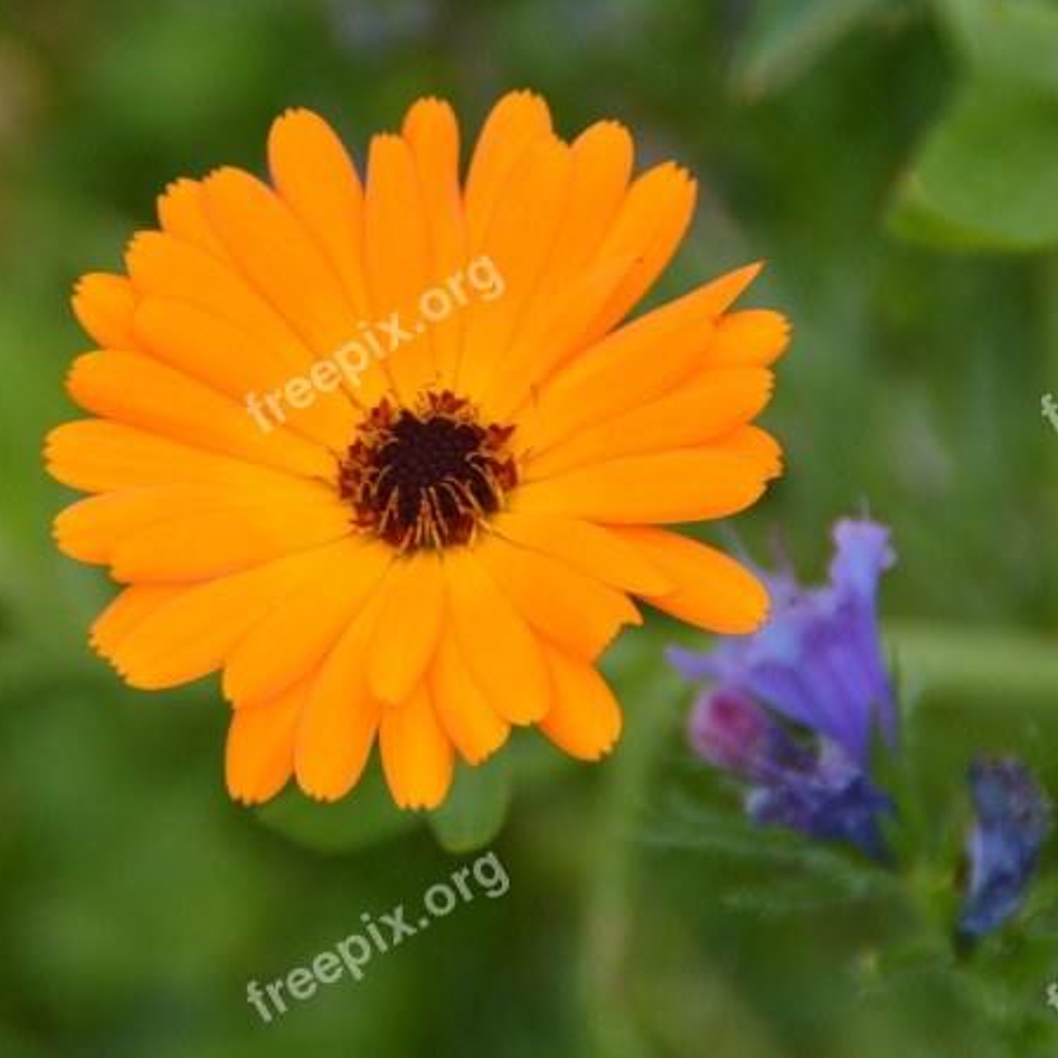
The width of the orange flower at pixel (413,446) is 53 mm.
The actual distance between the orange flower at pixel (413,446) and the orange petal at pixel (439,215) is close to 23 mm.
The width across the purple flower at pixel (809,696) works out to 17 mm.
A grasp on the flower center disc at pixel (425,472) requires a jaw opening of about 13 mm.
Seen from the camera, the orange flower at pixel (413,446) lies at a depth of 255 mm.
